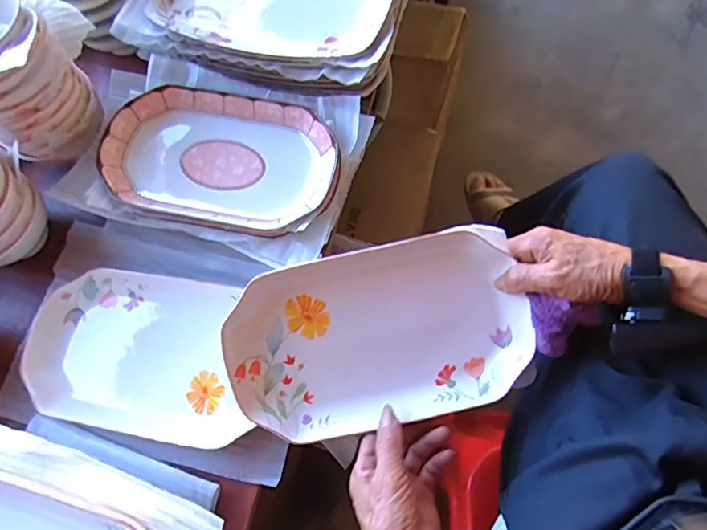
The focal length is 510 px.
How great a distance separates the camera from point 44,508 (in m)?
0.419

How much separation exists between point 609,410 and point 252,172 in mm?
455

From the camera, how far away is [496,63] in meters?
1.220

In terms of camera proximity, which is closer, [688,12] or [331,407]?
[331,407]

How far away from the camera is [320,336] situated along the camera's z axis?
0.509 meters

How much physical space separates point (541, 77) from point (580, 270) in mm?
967

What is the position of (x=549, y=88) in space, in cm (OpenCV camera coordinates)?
(47.8, -43.1, 122.6)

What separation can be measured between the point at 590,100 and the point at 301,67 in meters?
0.904

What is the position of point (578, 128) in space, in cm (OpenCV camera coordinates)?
(54.1, -32.8, 120.2)

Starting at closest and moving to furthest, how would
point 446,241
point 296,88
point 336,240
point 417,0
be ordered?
1. point 446,241
2. point 296,88
3. point 336,240
4. point 417,0

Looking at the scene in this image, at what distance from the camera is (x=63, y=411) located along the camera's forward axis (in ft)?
1.857

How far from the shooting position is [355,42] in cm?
60.6

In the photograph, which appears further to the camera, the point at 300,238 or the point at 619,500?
the point at 300,238

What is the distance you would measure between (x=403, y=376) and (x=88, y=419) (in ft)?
1.129

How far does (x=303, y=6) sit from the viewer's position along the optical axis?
2.135 feet

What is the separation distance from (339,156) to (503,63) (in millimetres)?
829

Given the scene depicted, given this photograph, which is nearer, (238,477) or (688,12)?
(238,477)

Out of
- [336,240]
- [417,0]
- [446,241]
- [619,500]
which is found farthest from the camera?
[417,0]

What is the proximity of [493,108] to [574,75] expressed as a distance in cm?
23.5

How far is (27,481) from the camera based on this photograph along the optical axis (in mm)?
428

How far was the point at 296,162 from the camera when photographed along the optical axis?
0.599 m

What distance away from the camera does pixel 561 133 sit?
120.0 cm

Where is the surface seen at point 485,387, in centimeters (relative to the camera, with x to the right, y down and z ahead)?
(13.1, 12.2, 50.1)
